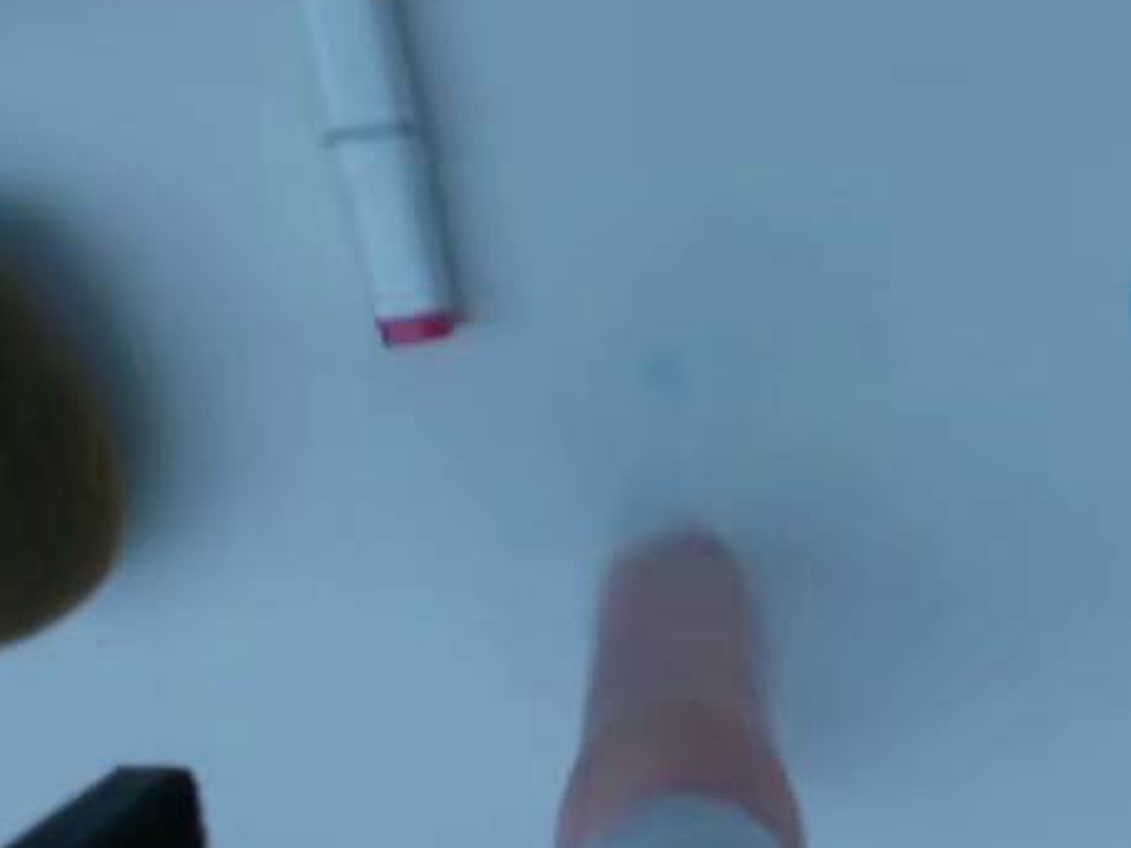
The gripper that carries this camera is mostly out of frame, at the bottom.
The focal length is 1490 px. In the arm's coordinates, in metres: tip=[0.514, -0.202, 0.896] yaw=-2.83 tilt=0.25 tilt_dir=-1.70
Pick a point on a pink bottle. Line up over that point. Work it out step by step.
Pink bottle: at (678, 777)
Going straight down, the gripper lands at: (659, 472)
Error right in the picture ≈ -0.004 m
Error up in the picture ≈ -0.022 m
Picture right, in the arm's axes = (cos(yaw), sin(yaw)) = (cos(-2.83), sin(-2.83)) = (-0.952, -0.307)
Picture up, in the arm's axes = (-sin(yaw), cos(yaw)) = (0.307, -0.952)
Move = error right × picture right + error up × picture up = -0.004 × (-0.952, -0.307) + (-0.022) × (0.307, -0.952) = (-0.003, 0.022) m
Target = tip + move = (0.514, -0.202) + (-0.003, 0.022) = (0.511, -0.180) m
Distance to move = √((-0.003)² + 0.022²) = 0.022 m
Already lined up (within 0.02 m)? 0.022 ≥ 0.02, so no
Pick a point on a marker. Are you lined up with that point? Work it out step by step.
Marker: at (365, 95)
Going straight down, the gripper lands at: (659, 472)
Error right in the picture ≈ -0.048 m
Error up in the picture ≈ 0.068 m
Picture right, in the arm's axes = (cos(yaw), sin(yaw)) = (cos(-2.83), sin(-2.83)) = (-0.952, -0.307)
Picture up, in the arm's axes = (-sin(yaw), cos(yaw)) = (0.307, -0.952)
Move = error right × picture right + error up × picture up = -0.048 × (-0.952, -0.307) + 0.068 × (0.307, -0.952) = (0.067, -0.050) m
Target = tip + move = (0.514, -0.202) + (0.067, -0.050) = (0.581, -0.252) m
Distance to move = √(0.067² + (-0.050)²) = 0.084 m
Lined up (within 0.02 m)? 0.084 ≥ 0.02, so no
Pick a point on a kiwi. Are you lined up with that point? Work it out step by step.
Kiwi: at (13, 469)
Going straight down, the gripper lands at: (659, 472)
Error right in the picture ≈ -0.104 m
Error up in the picture ≈ 0.009 m
Picture right, in the arm's axes = (cos(yaw), sin(yaw)) = (cos(-2.83), sin(-2.83)) = (-0.952, -0.307)
Picture up, in the arm's axes = (-sin(yaw), cos(yaw)) = (0.307, -0.952)
Move = error right × picture right + error up × picture up = -0.104 × (-0.952, -0.307) + 0.009 × (0.307, -0.952) = (0.102, 0.023) m
Target = tip + move = (0.514, -0.202) + (0.102, 0.023) = (0.616, -0.179) m
Distance to move = √(0.102² + 0.023²) = 0.105 m
Lined up (within 0.02 m)? 0.105 ≥ 0.02, so no
